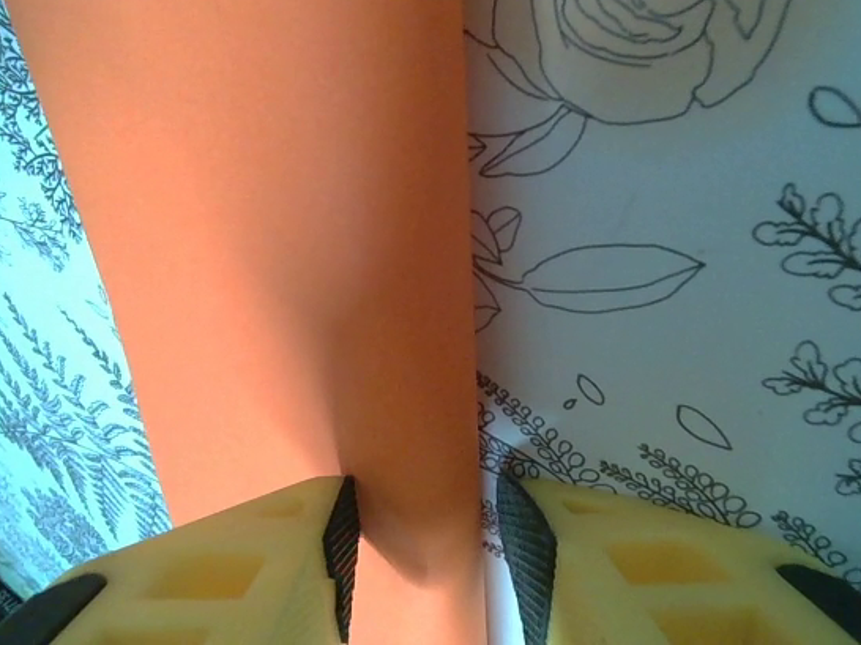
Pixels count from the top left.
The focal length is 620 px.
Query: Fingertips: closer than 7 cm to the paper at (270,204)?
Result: Yes
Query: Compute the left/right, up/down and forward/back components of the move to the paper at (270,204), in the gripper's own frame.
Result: 2.3 cm left / 4.4 cm up / 0.9 cm forward
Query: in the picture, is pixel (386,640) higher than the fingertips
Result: No
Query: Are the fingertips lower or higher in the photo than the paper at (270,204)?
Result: Lower
